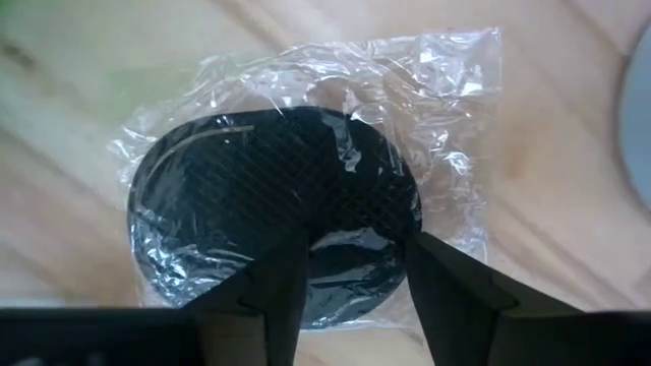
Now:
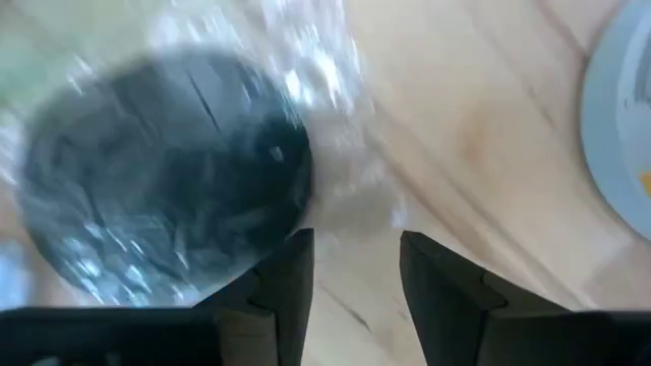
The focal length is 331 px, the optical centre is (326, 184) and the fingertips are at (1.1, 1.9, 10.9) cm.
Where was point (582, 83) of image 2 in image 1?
[621, 88]
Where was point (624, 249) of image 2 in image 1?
out of view
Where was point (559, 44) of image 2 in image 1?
[597, 49]
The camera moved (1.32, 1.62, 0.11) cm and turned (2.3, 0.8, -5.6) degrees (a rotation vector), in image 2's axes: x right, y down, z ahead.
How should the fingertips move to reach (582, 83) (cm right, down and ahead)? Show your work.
Same point in image 1: (621, 88)
Lens distortion: small
Corrected for the turn = (621, 88) rotated by (-2.3, -0.8, 5.6) degrees = (617, 132)
Disparity in y = 132 - 83 = 49 px
Pixels from centre = 132 - 184 = -52 px
Depth = (focal length * move down - pixels from centre * move ahead) / disparity = (331 * 1.62 - (-52) * 0.11) / 49 = (536.22 - (-5.72)) / 49 = 541.94 / 49 = 11.1 cm
Right of the camera = (x - centre x) * depth / focal length = (582 - 326) * 11.1 / 331 = 8.6 cm
Down from the camera = (y - centre y) * depth / focal length = (83 - 184) * 11.1 / 331 = -3.4 cm
From the fingertips = (right, down, depth) - fingertips = (8.6, -3.4, 11.1) - (1.1, 1.9, 10.9) = (7.5, -5.3, 0.2) cm
Between the fingers? no
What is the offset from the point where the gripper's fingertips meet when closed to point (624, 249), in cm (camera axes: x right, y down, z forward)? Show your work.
Same point in image 1: out of view, so can't triangulate
Depth by eye ~ 11.7 cm
Right of the camera = (x - centre x) * depth / focal length = (624 - 326) * 11.7 / 331 = 10.5 cm
Down from the camera = (y - centre y) * depth / focal length = (249 - 184) * 11.7 / 331 = 2.3 cm
From the fingertips = (right, down, depth) - fingertips = (10.5, 2.3, 11.7) - (1.1, 1.9, 10.9) = (9.4, 0.4, 0.8) cm
Between the fingers? no
